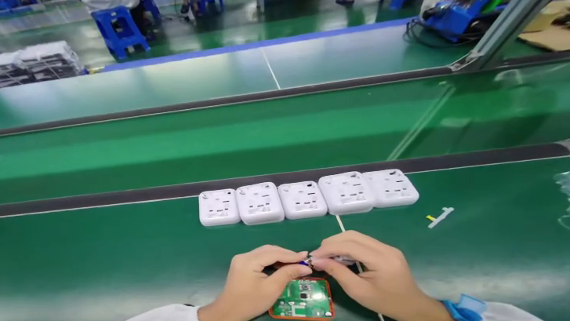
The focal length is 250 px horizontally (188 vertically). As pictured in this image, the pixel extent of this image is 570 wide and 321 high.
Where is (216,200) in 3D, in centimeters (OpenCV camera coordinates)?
(-10.8, 8.4, 37.7)

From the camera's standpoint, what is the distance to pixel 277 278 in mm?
244

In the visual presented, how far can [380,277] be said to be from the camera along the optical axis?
9.35 inches

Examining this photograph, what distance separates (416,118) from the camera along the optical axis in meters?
0.888

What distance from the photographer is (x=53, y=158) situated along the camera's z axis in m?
0.571

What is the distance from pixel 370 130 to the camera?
2.764ft

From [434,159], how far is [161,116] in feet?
1.872

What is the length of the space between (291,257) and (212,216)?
151mm

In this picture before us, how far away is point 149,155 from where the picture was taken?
0.612m

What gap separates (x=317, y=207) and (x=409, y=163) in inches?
7.92

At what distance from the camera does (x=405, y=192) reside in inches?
15.93

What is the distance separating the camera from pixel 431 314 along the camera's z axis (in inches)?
9.25

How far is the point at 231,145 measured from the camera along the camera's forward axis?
674 mm

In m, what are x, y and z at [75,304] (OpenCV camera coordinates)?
(-0.411, 0.373, 0.349)

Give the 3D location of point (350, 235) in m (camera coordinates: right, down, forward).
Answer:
(0.072, 0.111, 0.277)

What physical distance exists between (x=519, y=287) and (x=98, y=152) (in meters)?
0.842
